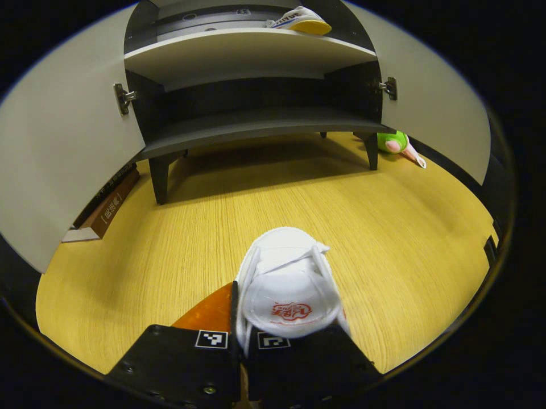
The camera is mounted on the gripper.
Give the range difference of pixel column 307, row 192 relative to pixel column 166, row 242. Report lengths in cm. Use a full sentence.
The distance from the camera to pixel column 307, row 192 exceeds that to pixel column 166, row 242 by 7.4 centimeters.
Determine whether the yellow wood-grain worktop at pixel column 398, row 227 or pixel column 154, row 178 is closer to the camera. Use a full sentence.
Between the yellow wood-grain worktop at pixel column 398, row 227 and pixel column 154, row 178, the lens is nearest to the yellow wood-grain worktop at pixel column 398, row 227.
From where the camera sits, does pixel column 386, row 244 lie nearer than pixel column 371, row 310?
nope
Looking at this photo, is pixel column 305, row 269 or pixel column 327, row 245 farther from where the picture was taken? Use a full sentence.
Between pixel column 305, row 269 and pixel column 327, row 245, the greater distance from the camera belongs to pixel column 327, row 245.
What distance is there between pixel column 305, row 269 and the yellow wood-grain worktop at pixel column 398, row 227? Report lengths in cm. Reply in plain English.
Straight-line distance, pixel column 305, row 269 to the yellow wood-grain worktop at pixel column 398, row 227: 18.3 centimeters.
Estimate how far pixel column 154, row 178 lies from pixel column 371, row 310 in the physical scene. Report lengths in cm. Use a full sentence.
The Euclidean distance from pixel column 371, row 310 to pixel column 154, row 178 measures 38.6 centimeters.
